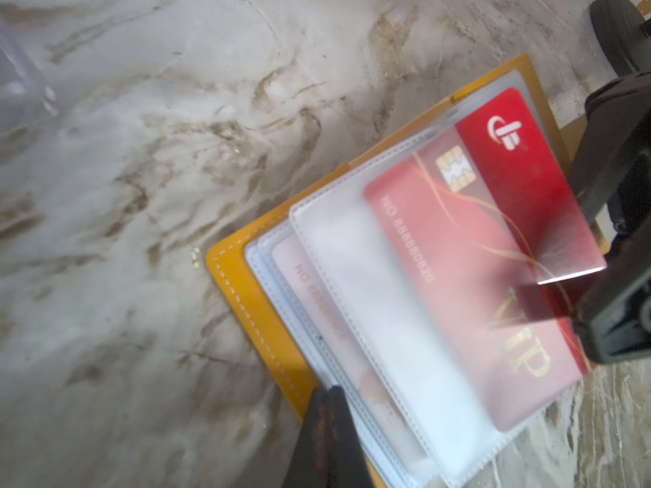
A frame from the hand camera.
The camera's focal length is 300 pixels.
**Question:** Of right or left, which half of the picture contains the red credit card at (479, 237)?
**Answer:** right

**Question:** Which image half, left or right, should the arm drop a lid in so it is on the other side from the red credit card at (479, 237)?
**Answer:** left

